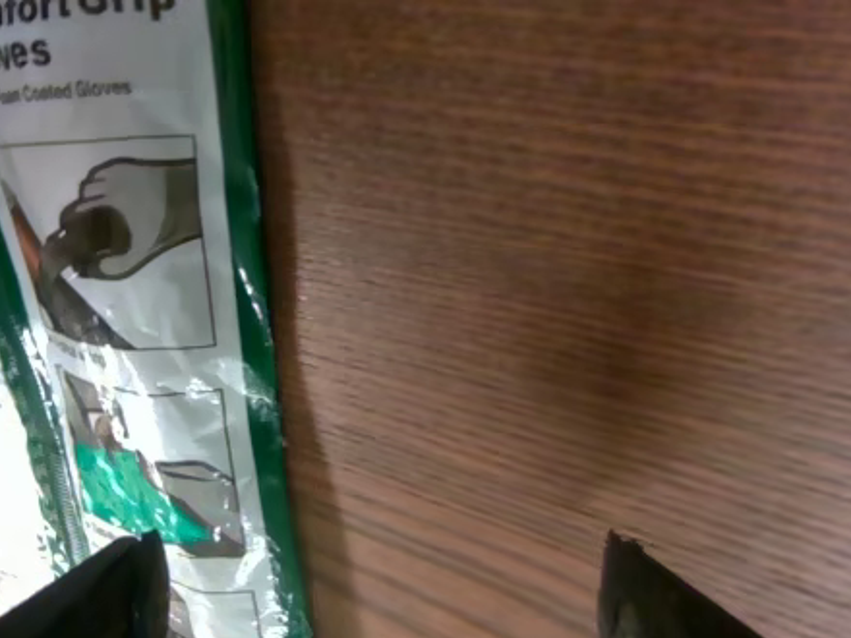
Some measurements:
the packet gripper-relative location	Left: 62 millimeters, then up: 61 millimeters, then forward: 52 millimeters.
